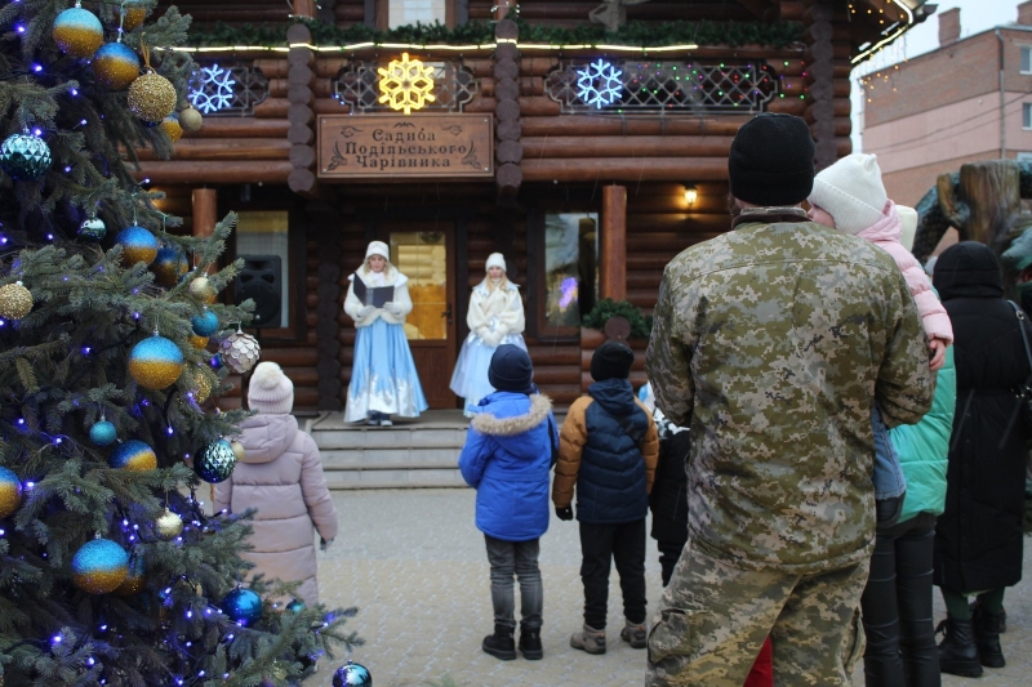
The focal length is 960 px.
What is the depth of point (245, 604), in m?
3.078
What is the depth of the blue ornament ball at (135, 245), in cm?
296.9
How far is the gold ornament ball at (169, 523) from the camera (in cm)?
276.6
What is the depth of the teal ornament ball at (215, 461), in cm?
306.6
